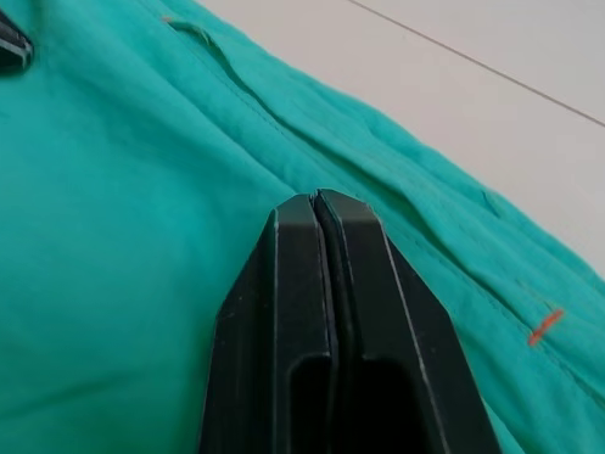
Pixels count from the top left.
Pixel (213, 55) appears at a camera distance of 5.2 inches.
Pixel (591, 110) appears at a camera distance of 7.7 inches.
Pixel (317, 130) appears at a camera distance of 4.7 inches.
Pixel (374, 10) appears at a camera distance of 8.1 inches.
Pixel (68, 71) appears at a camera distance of 4.8 inches.
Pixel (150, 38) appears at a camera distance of 5.1 inches.
